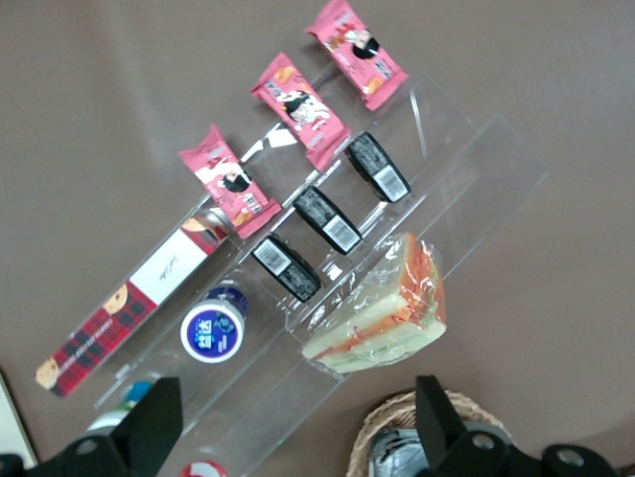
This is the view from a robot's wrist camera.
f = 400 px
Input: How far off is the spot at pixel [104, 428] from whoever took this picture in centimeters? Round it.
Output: 35
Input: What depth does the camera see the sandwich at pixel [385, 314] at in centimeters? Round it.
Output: 29
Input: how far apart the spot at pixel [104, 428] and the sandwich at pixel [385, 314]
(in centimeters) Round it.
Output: 27
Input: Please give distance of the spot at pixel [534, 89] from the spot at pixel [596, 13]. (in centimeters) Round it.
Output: 13
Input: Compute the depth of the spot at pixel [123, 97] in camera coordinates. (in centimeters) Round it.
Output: 51
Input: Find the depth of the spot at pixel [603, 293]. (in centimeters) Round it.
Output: 55
